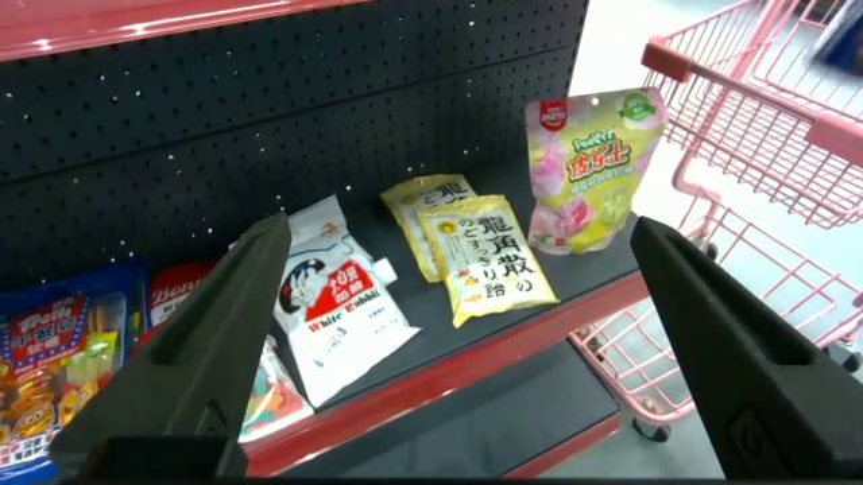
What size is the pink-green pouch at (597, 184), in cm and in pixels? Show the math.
Real size ≈ 20.1 cm
Edge pixels: (596, 93), (598, 249)
Size in the image = √((598 - 596)² + (249 - 93)²) = 156 px
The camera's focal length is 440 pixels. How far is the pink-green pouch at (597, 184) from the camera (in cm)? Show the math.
Depth = focal length · real size / size in the image = 440 · 20.1 / 156 = 56.7 cm
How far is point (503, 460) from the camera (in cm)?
80.1
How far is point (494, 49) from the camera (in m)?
0.600
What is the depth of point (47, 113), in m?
0.427
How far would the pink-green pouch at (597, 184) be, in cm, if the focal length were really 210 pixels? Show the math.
Depth = focal length · real size / size in the image = 210 · 20.1 / 156 = 27.1 cm
